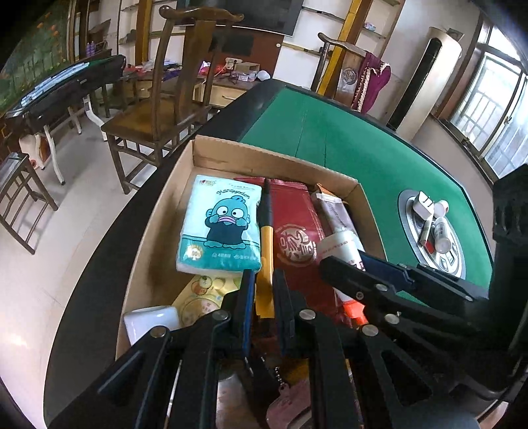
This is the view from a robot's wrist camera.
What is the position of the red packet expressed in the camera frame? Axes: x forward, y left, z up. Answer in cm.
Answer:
(17.0, -2.9, -0.7)
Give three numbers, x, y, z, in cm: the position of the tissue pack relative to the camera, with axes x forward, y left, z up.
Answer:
(13.1, 2.8, -0.7)
